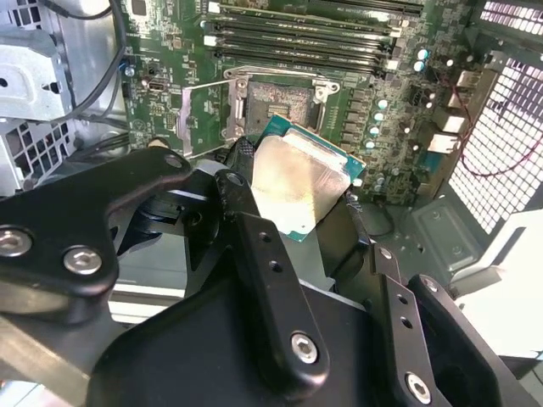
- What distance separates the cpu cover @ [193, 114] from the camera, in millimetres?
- Around 317 mm
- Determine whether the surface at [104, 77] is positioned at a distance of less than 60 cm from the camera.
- Yes
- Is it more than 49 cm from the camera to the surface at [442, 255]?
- No
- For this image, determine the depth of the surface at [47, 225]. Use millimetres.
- Around 63 mm
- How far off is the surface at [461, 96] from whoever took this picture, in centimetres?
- Around 28.6 cm
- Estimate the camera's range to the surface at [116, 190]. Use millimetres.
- Around 80 mm
